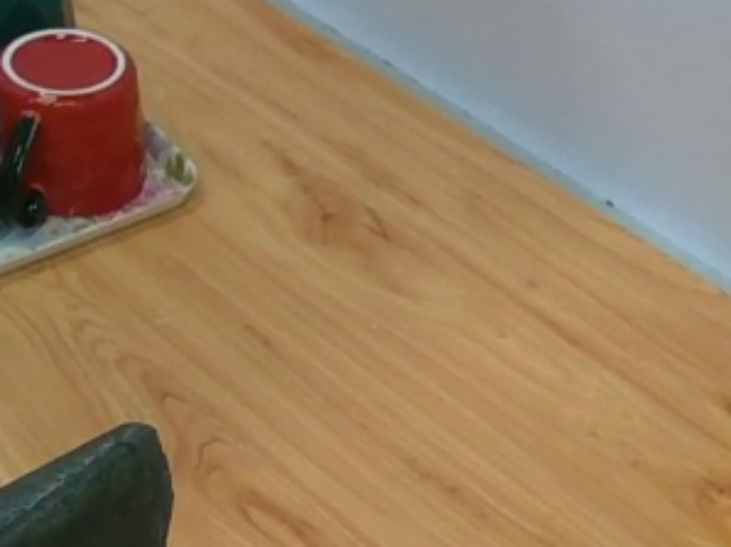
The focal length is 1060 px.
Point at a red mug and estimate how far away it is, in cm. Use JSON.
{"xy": [62, 67], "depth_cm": 62.4}
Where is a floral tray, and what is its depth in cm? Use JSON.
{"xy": [20, 248], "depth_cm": 63.1}
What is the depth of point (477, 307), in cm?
67.1
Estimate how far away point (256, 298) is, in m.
0.65
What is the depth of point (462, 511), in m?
0.56
